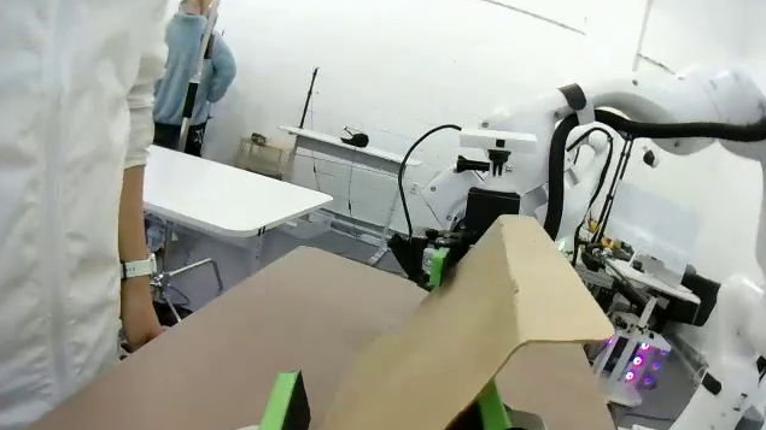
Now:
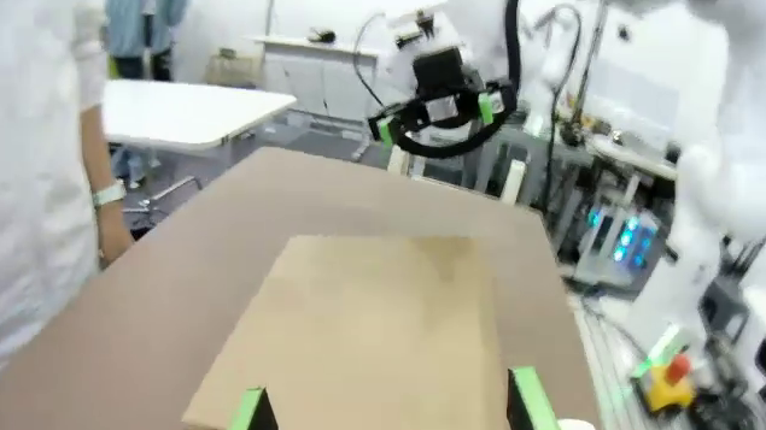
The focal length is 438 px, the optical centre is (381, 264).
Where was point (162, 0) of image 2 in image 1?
[207, 73]
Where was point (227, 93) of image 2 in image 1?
[264, 180]
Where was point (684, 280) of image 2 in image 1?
[723, 408]
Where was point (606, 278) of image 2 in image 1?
[616, 398]
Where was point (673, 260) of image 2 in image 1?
[715, 388]
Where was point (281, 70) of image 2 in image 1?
[310, 165]
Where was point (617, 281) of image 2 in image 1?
[626, 401]
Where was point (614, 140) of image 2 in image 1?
[634, 263]
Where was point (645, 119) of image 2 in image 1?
[667, 242]
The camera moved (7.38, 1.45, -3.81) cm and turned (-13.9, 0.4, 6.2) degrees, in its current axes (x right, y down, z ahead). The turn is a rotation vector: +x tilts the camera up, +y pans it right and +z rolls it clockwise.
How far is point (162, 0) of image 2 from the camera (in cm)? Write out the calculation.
In image 1: (207, 73)
Lens distortion: too large to triangulate
Estimated depth ≈ 179.6 cm
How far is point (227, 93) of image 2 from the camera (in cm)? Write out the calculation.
In image 1: (264, 180)
Lens distortion: too large to triangulate
Estimated depth ≈ 126.1 cm
